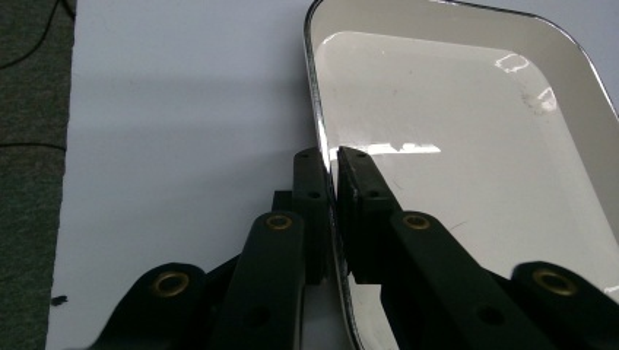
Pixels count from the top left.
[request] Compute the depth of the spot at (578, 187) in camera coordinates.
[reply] 5.9 inches.
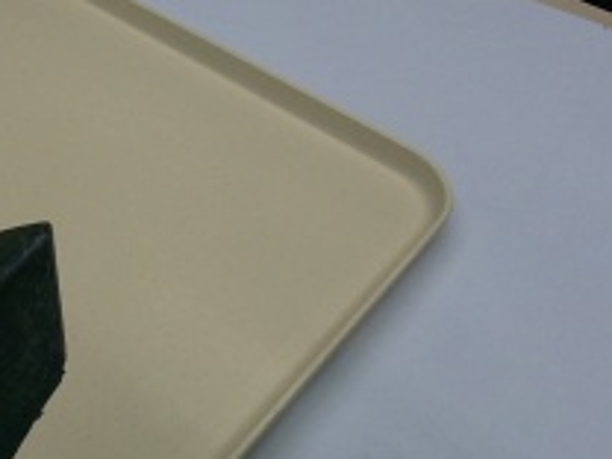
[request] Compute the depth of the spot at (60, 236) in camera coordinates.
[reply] 9.6 inches.
